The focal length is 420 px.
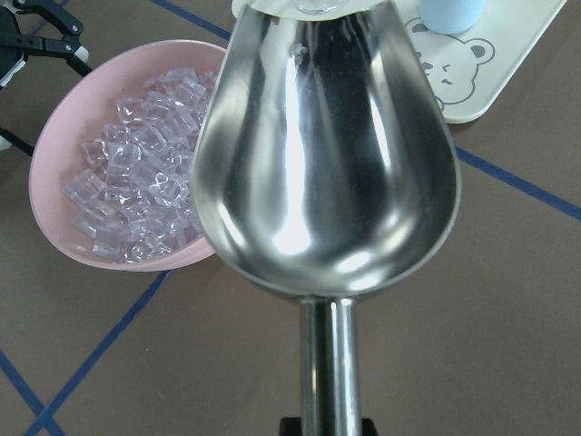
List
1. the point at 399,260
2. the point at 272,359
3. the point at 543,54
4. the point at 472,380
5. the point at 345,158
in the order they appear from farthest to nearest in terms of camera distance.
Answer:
the point at 543,54 > the point at 272,359 > the point at 472,380 > the point at 345,158 > the point at 399,260

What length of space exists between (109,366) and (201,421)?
0.323 ft

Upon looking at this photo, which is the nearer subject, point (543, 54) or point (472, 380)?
point (472, 380)

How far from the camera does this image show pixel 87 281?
40.1 centimetres

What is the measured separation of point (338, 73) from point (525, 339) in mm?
247

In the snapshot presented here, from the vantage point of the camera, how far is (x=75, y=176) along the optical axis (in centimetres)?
37.2

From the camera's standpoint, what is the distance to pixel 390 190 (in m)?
0.17

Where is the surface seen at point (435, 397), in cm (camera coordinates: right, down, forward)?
(10.4, 13.1, 30.5)

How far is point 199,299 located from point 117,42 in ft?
1.15

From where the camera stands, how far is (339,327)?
4.92 inches

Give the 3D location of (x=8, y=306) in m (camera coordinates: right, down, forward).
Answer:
(-0.277, 0.088, 0.409)

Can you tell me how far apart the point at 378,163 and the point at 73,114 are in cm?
30.9

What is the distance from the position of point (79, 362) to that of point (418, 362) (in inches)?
11.42

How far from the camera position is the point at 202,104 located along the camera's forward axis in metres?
0.36

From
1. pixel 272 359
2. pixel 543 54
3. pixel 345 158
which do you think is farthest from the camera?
pixel 543 54

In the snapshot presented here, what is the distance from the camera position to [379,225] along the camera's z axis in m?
0.16

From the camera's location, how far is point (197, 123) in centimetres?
36.0

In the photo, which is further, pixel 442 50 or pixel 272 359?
pixel 442 50

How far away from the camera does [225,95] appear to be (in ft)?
0.58

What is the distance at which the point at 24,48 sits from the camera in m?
0.36

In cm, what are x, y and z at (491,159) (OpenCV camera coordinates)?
(17.2, -4.9, 36.1)

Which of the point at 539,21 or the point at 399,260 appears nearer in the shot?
the point at 399,260

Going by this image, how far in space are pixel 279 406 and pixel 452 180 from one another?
24.5cm
